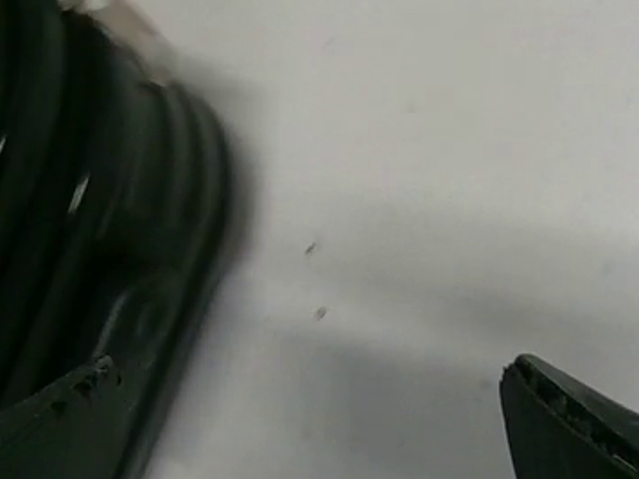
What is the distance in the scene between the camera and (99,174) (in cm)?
21.4

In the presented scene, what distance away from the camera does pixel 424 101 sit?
0.925 ft

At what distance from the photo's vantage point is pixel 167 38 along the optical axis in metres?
0.347

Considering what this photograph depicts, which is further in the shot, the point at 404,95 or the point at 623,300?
the point at 404,95

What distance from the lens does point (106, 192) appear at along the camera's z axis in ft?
0.715

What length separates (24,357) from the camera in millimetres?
211

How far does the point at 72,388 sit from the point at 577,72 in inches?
8.27

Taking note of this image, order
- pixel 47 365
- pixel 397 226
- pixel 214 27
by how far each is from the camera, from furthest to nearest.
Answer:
1. pixel 214 27
2. pixel 397 226
3. pixel 47 365

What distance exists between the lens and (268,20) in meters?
0.323

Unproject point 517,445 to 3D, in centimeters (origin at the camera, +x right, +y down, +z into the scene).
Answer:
(3.9, 4.1, 14.0)

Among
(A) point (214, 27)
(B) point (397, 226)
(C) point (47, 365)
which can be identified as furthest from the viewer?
(A) point (214, 27)

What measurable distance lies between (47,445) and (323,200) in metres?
0.195

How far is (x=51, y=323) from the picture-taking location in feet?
0.705

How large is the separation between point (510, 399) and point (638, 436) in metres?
0.051

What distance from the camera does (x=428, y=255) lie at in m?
0.268

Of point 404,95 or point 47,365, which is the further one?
point 404,95

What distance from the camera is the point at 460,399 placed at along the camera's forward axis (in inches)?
9.87

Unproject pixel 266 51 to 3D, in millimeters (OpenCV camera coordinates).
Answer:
(-25, -84, 320)

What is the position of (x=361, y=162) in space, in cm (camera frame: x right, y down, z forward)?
(1.6, -3.1, 28.8)

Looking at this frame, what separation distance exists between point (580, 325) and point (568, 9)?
0.384 feet

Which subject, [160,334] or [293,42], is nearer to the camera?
[160,334]

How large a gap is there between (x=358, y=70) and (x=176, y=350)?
0.137m

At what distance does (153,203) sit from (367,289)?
0.290ft
